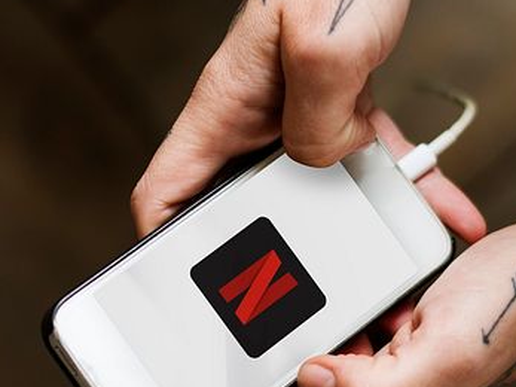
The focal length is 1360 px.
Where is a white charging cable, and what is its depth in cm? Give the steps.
Position in the image: (443, 140)
Edges: (409, 179), (466, 94)
Apparent size = sqrt((466 - 409)^2 + (179 - 94)^2) = 102 px
Real size ≈ 3.4 cm
Depth = focal length * real size / apparent size = 1360 * 3.4 / 102 = 45.3 cm
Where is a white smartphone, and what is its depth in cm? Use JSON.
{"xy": [243, 299], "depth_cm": 43.6}
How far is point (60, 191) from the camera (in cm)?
64.5
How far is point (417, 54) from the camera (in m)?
0.654
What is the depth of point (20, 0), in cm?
64.4
